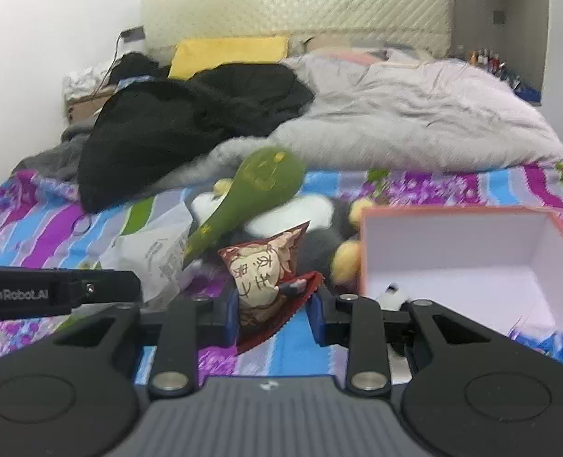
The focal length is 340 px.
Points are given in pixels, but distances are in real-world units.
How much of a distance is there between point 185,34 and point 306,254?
6.026 ft

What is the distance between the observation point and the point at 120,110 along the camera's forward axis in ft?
2.39

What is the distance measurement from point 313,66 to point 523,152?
2.329 ft

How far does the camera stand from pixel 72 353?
0.210 feet

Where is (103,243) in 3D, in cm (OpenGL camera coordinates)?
(-35.1, -3.5, -60.9)

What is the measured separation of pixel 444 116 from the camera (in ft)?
2.66

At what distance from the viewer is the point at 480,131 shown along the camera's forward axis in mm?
749

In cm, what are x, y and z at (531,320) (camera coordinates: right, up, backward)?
(36.4, -14.1, -38.5)

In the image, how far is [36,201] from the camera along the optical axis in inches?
30.67

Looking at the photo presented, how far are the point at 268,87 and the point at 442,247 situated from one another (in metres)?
0.72

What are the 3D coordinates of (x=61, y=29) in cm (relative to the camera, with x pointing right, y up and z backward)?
(-129.8, 115.4, -142.8)

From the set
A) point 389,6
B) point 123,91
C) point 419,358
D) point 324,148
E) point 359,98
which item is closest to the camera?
point 419,358

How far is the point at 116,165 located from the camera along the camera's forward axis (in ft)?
2.18

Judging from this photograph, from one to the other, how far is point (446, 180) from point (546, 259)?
30.4 centimetres

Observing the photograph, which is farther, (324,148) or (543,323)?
(324,148)

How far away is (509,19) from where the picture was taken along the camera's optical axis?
1.43 m

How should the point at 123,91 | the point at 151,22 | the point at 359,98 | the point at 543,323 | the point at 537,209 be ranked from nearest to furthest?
1. the point at 543,323
2. the point at 537,209
3. the point at 123,91
4. the point at 359,98
5. the point at 151,22

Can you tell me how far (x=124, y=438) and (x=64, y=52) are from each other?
86.66 inches

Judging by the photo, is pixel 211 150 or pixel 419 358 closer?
pixel 419 358

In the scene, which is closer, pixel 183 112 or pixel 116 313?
pixel 116 313

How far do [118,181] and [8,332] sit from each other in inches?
15.89

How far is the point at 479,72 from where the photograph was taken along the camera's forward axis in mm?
1097

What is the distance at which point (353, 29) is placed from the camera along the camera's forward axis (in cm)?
163.8
